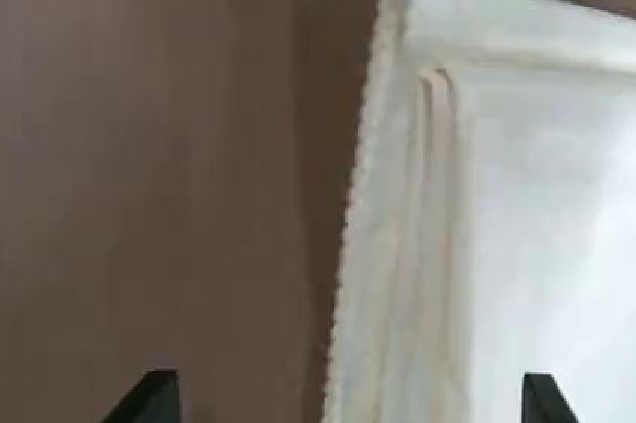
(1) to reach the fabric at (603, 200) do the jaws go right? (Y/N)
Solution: Y.
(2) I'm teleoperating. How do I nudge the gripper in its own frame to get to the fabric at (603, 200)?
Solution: Right 9.1 centimeters; up 3.9 centimeters; forward 7.4 centimeters.
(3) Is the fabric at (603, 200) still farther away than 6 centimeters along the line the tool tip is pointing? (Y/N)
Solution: Y.
